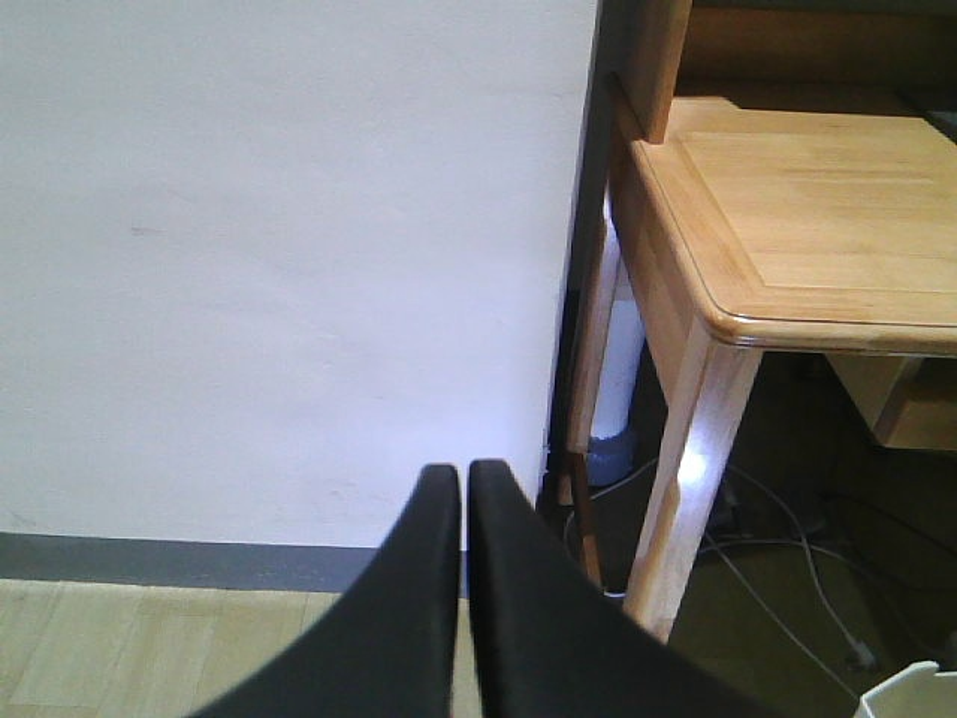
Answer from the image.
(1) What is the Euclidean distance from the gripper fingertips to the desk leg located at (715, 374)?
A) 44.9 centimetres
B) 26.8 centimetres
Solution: A) 44.9 centimetres
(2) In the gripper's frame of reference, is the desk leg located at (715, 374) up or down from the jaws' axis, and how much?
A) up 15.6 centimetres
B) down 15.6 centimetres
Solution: B) down 15.6 centimetres
